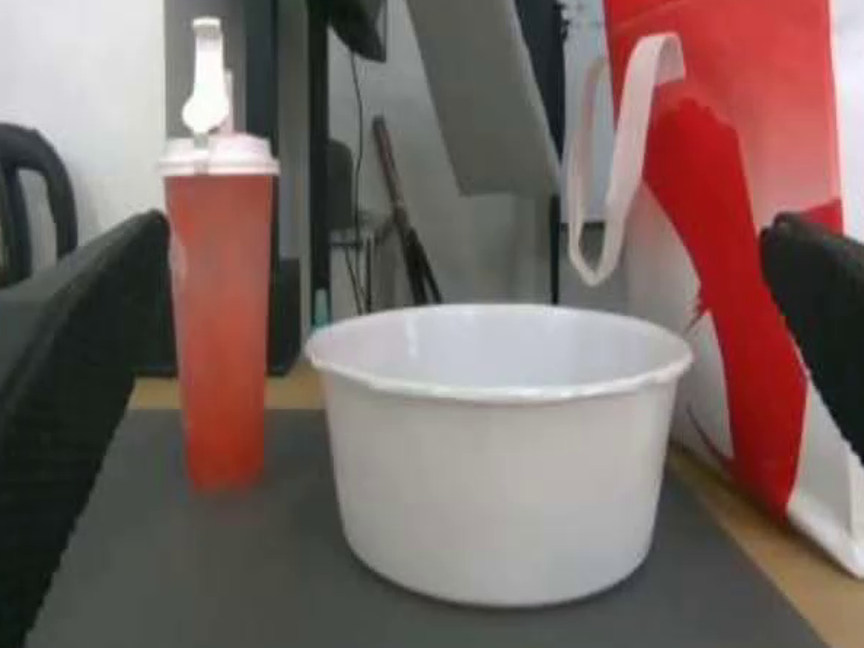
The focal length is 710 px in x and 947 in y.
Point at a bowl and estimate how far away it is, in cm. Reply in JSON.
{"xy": [500, 455], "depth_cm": 31.6}
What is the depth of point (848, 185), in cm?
36.1
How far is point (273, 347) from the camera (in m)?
0.81
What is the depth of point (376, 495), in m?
0.35
